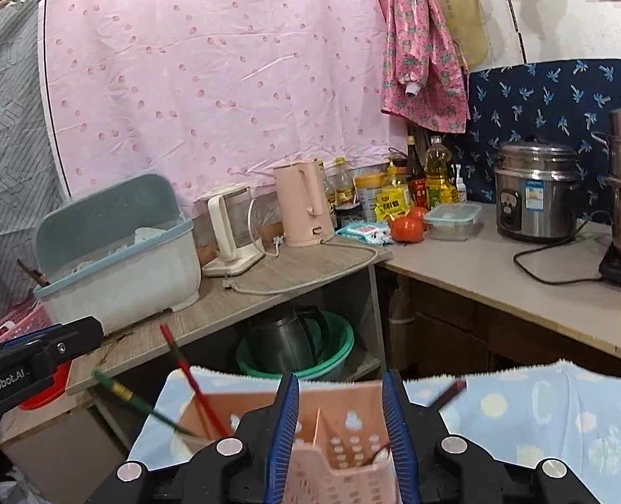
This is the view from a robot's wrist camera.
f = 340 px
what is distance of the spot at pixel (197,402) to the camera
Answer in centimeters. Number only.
29.4
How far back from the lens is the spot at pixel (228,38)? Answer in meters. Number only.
0.865
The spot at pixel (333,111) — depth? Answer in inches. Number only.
43.9
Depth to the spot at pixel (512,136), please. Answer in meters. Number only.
0.962
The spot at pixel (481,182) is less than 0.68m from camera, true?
no
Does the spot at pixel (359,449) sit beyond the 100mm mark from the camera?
yes
